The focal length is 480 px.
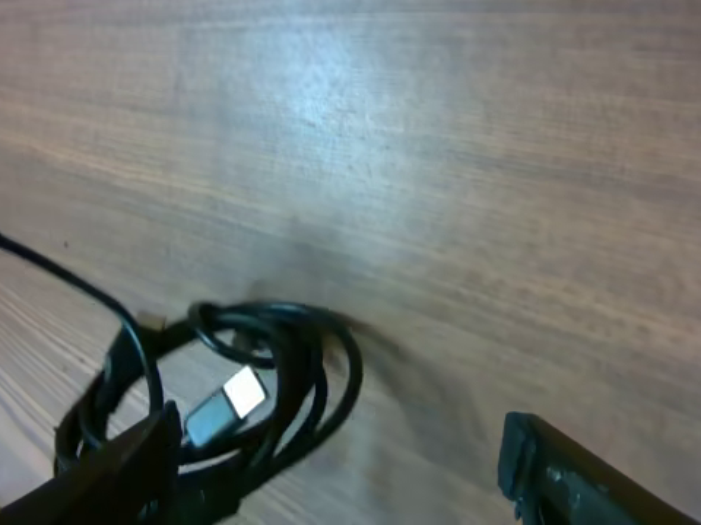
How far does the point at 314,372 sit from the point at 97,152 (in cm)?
22.6

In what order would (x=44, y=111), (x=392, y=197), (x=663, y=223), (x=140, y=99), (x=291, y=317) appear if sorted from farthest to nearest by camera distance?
(x=44, y=111), (x=140, y=99), (x=291, y=317), (x=392, y=197), (x=663, y=223)

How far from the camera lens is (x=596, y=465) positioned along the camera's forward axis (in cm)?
7.0

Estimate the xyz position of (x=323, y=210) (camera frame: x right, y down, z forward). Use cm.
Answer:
(-1.3, -2.6, 23.5)

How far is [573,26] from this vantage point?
6.84 inches

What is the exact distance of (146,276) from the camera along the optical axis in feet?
1.009

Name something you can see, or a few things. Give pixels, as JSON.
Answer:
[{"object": "silver plug", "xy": [231, 397]}, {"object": "coiled cables", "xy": [267, 371]}]

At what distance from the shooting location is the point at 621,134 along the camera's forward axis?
0.169m

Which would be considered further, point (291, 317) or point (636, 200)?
point (291, 317)

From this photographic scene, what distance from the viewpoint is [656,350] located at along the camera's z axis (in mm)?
168

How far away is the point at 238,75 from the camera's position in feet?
0.841

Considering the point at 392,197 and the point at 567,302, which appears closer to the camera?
the point at 567,302

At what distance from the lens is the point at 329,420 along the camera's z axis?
0.771 feet

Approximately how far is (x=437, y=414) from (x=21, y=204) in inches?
14.61

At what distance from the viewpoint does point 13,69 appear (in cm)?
37.3

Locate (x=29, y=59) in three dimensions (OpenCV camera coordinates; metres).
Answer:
(-0.248, -0.158, 0.361)

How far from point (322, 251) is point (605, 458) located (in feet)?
0.488

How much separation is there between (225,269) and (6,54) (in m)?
0.290
